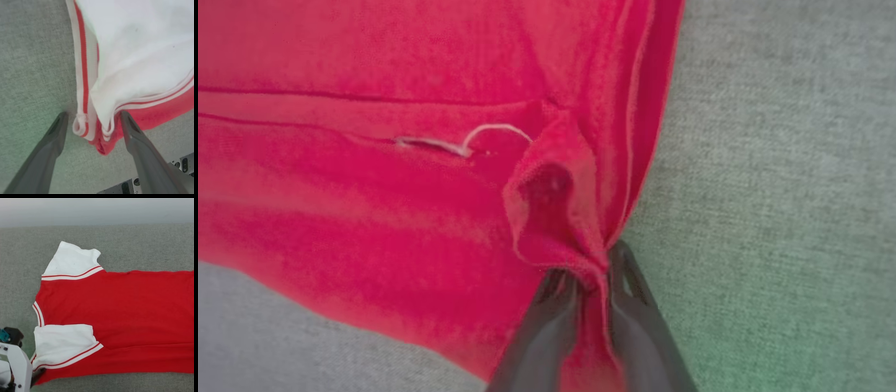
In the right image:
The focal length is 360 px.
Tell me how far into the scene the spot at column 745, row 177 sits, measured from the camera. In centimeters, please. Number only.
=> 8
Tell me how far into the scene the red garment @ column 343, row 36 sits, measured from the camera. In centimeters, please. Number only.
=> 10
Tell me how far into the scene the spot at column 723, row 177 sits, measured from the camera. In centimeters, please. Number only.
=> 8
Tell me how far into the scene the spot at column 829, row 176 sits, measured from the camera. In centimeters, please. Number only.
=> 7
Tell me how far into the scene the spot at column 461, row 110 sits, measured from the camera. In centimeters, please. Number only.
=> 9
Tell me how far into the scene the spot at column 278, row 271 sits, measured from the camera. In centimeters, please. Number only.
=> 12
